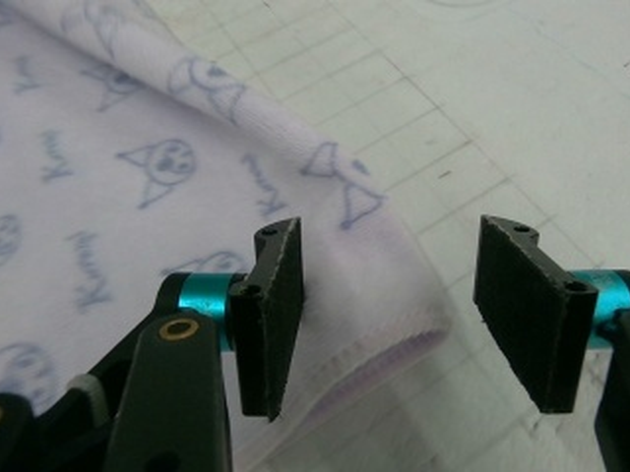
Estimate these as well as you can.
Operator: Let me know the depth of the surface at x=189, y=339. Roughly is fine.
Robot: About 0.07m.
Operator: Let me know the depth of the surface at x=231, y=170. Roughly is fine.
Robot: About 0.15m.
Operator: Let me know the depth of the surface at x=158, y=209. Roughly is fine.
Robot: About 0.15m.
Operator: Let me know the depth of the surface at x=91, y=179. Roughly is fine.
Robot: About 0.16m.
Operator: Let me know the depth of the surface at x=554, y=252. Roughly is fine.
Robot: About 0.12m.
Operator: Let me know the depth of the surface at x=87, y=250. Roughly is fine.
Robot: About 0.14m.
